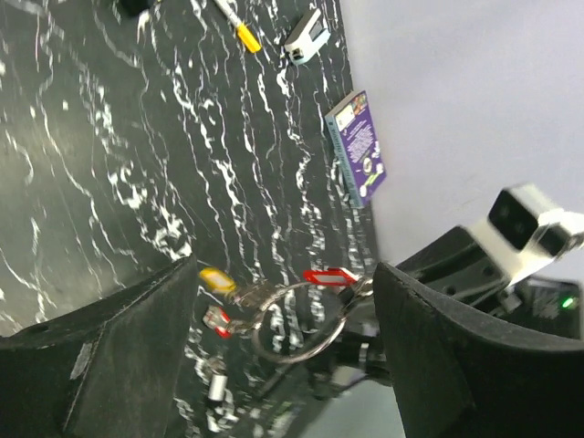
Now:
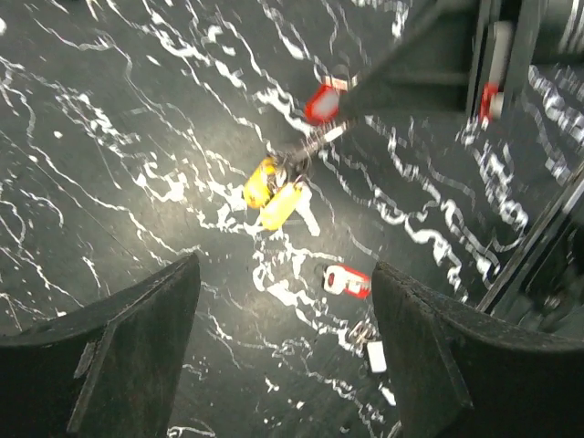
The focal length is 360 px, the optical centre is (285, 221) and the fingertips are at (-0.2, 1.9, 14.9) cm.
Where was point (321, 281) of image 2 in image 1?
[202, 314]
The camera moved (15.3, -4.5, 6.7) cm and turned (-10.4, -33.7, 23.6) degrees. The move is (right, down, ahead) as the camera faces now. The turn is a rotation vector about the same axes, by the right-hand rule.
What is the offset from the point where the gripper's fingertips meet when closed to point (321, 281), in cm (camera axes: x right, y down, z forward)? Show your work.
Match in image 1: (202, 314)
Lens distortion: small
Without the rotation = (202, 314) rotated by (10.4, 33.7, -23.6) degrees = (448, 231)
Parallax in x = 448 - 321 = 127 px
Pixels from centre = 448 - 285 = 163 px
Depth = (focal length · move right - pixels from centre · move ahead) / parallax = (360 · 15.3 - 163 · 6.7) / 127 = (5508 - 1092.1) / 127 = 4415.9 / 127 = 34.8 cm
Right of the camera = (x - centre x) · depth / focal length = (321 - 285) · 34.8 / 360 = 3.5 cm
Down from the camera = (y - centre y) · depth / focal length = (281 - 221) · 34.8 / 360 = 5.8 cm
From the fingertips = (right, down, depth) - fingertips = (3.5, 5.8, 34.8) - (-0.2, 1.9, 14.9) = (3.7, 3.9, 19.9) cm
Is that point where the fingertips would close? no
